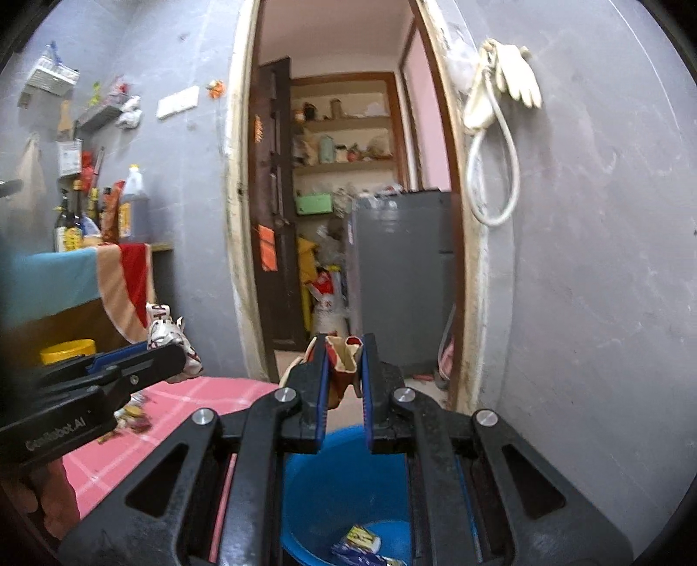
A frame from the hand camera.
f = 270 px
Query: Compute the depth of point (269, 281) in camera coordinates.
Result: Roughly 1.55 m
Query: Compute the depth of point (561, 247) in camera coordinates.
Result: Roughly 0.47 m
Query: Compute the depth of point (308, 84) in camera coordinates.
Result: Roughly 1.72 m
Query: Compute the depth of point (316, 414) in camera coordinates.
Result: Roughly 0.07 m
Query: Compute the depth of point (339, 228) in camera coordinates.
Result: Roughly 1.57 m
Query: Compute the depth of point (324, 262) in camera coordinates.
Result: Roughly 1.74 m
